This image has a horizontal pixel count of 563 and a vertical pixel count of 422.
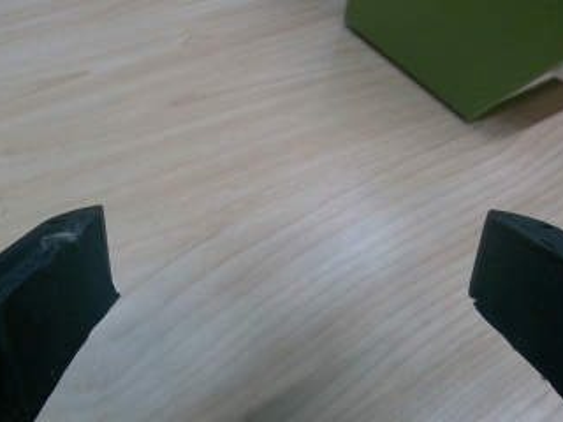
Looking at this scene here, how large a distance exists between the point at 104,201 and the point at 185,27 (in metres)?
0.16

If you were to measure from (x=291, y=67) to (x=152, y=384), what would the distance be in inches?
7.73

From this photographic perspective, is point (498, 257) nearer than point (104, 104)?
Yes

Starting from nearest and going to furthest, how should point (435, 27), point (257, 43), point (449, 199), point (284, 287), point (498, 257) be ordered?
point (498, 257) < point (284, 287) < point (449, 199) < point (435, 27) < point (257, 43)

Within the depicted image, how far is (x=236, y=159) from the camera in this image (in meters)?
0.20

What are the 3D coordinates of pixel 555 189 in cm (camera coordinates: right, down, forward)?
(13.4, -1.1, 19.6)

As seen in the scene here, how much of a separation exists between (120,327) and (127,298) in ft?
0.04

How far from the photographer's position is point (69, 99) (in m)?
0.22

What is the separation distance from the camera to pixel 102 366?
0.14 metres

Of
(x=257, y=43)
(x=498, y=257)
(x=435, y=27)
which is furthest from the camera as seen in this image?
(x=257, y=43)

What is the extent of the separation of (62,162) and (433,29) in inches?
8.29

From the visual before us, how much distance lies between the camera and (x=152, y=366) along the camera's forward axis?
0.447 ft

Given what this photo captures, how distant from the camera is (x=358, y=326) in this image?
14.9 centimetres

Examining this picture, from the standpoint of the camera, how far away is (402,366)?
5.55 inches

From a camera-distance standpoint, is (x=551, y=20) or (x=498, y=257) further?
(x=551, y=20)

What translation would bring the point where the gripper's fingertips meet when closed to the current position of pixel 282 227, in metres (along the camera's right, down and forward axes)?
(-0.002, 0.000, 0.060)

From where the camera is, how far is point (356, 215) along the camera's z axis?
18.0cm

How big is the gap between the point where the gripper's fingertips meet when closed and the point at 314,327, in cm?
5.1

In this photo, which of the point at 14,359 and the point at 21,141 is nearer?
the point at 14,359

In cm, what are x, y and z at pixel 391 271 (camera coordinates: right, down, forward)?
(4.6, 2.6, 16.4)

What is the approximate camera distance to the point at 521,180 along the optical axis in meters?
0.20

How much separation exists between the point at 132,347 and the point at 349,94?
0.18 m

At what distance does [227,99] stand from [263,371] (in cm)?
15.3

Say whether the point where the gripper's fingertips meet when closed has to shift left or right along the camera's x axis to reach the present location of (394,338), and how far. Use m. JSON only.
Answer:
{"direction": "right", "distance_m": 0.041}

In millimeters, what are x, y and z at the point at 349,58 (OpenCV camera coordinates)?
(44, -100, 253)

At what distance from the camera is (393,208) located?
0.18 metres

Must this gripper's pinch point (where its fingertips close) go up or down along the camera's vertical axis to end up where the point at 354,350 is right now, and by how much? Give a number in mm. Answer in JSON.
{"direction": "down", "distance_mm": 44}
